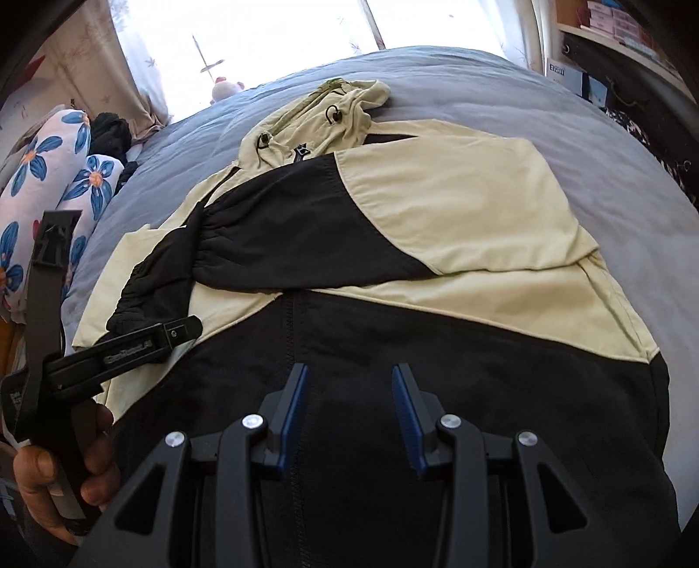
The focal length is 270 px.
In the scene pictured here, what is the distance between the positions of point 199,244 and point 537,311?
0.318 meters

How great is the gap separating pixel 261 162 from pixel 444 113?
0.972 ft

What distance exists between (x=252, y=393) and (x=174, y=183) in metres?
0.500

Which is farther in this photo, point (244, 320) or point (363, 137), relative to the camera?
point (363, 137)

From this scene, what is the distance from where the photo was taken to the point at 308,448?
14.0cm

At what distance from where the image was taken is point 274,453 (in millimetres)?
67

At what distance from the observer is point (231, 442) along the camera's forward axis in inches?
2.54

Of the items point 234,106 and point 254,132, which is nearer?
point 254,132

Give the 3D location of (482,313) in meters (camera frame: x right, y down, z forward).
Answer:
(0.086, 0.009, 0.160)

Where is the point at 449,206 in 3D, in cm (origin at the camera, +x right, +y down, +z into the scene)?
(8.9, -8.4, 21.8)

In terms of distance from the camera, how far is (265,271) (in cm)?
21.9

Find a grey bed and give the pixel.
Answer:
(568, 144)

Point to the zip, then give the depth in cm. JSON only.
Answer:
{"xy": [288, 331], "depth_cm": 19.1}

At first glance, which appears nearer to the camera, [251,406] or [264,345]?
[251,406]

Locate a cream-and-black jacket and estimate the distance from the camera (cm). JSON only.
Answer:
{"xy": [393, 271], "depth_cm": 19.5}

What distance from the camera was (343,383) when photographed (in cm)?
15.9

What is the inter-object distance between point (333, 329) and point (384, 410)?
66mm

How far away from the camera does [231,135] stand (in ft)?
1.547

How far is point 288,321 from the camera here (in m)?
0.195

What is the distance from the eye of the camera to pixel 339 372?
164 mm
